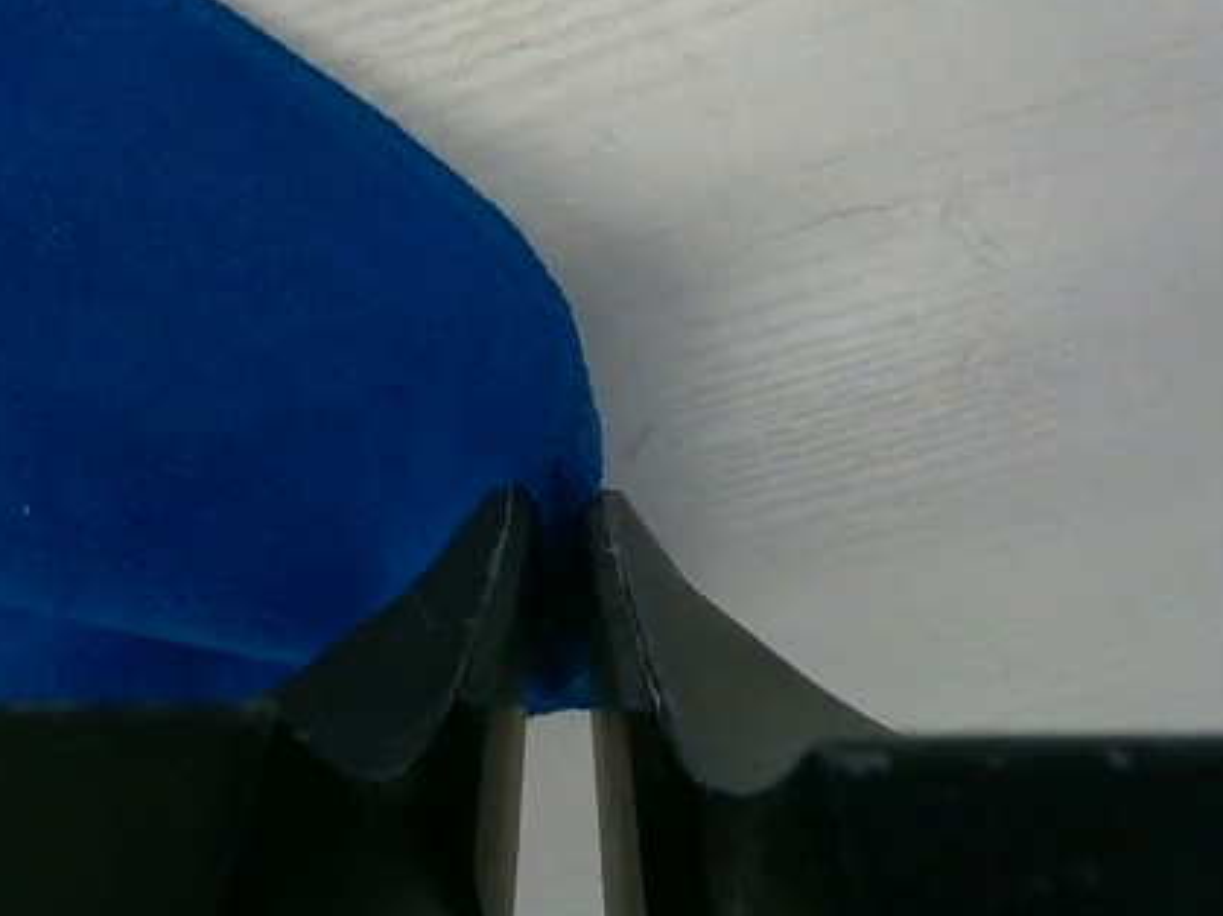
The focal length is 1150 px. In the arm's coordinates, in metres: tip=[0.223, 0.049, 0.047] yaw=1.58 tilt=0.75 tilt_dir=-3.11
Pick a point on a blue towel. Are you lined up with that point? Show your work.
Blue towel: at (65, 354)
Where the gripper would land, going straight down: (561, 481)
Error right in the picture: about -0.078 m
Error up in the picture: about 0.019 m
Picture right, in the arm's axes = (cos(yaw), sin(yaw)) = (cos(1.58), sin(1.58)) = (-0.009, 1.000)
Picture up, in the arm's axes = (-sin(yaw), cos(yaw)) = (-1.000, -0.009)
Move = error right * picture right + error up * picture up = -0.078 * (-0.009, 1.000) + 0.019 * (-1.000, -0.009) = (-0.018, -0.078) m
Goal = tip + move = (0.223, 0.049) + (-0.018, -0.078) = (0.205, -0.029) m
Distance to move = sqrt((-0.018)^2 + (-0.078)^2) = 0.080 m
Lined up (within 0.02 m)? 0.080 >= 0.02, so no
